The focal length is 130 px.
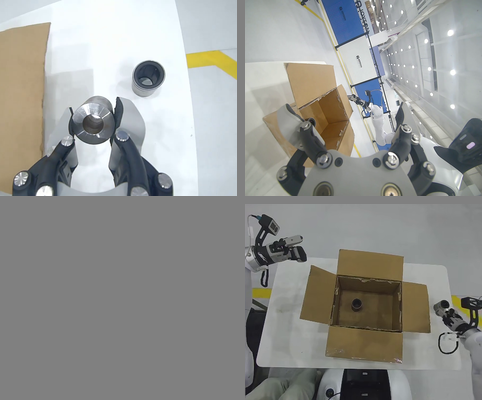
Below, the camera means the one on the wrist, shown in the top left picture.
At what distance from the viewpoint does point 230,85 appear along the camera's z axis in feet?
2.723

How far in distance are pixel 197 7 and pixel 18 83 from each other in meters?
1.249

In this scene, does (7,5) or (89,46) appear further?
(7,5)

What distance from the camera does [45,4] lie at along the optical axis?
1.142 meters

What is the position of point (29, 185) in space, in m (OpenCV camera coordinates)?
(-0.049, 0.048, 0.057)

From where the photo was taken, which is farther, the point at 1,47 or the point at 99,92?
the point at 99,92

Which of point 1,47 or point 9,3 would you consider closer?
point 1,47

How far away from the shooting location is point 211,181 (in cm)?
73.8

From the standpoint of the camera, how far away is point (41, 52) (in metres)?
0.146

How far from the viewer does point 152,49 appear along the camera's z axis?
0.971 feet

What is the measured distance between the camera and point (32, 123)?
0.131 metres

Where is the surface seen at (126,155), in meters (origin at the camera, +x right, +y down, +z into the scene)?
(0.005, 0.035, 0.075)

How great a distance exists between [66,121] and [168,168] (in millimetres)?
245

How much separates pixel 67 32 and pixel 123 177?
14.64 inches

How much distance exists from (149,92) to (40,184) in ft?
0.705

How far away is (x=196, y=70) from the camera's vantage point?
2.857 feet

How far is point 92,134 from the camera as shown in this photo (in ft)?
0.329

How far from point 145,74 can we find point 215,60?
2.775 ft

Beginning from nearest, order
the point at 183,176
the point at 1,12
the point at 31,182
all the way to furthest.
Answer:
the point at 31,182 < the point at 183,176 < the point at 1,12

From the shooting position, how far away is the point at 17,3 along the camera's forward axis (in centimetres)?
119.9

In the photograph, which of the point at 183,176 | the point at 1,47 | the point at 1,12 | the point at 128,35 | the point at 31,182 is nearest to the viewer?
the point at 31,182

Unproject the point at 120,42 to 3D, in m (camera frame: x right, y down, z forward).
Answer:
(0.004, -0.130, 0.308)

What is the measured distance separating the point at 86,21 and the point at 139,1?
0.448 ft
